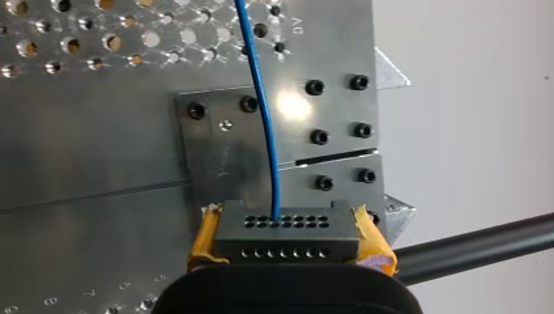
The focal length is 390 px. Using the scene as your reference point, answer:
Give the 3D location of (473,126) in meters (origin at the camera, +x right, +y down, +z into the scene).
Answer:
(0.154, -0.033, 0.313)

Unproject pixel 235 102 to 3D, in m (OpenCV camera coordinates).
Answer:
(-0.025, -0.037, 0.225)

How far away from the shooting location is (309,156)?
247 millimetres

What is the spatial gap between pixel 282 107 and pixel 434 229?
7.20 inches

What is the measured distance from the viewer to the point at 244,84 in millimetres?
229

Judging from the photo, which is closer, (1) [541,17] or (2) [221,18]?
(2) [221,18]

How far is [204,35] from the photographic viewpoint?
8.59 inches

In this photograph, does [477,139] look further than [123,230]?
Yes

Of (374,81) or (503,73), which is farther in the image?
(503,73)

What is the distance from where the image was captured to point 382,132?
0.288m

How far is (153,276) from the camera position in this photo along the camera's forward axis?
0.234 m

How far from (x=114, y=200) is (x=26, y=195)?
0.141ft

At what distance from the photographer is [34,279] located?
8.54 inches

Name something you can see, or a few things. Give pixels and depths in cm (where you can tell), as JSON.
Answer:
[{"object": "dark connector block", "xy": [288, 229]}, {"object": "blue cable", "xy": [264, 111]}, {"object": "bolted metal bracket", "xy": [216, 151], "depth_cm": 22.6}]

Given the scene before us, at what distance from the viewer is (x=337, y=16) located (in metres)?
0.236

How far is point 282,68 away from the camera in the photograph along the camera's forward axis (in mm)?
233

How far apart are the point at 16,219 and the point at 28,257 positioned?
2.2 centimetres

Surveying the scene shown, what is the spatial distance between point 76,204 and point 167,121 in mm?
67
